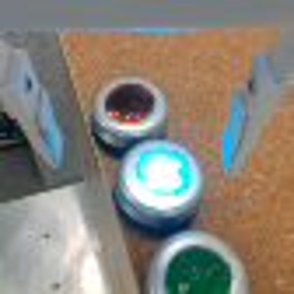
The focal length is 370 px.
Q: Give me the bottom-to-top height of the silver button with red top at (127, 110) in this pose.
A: 40mm
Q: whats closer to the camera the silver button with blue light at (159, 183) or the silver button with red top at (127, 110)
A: the silver button with blue light
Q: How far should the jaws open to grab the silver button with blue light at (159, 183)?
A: 62mm
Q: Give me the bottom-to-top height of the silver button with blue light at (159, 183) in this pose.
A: 45mm
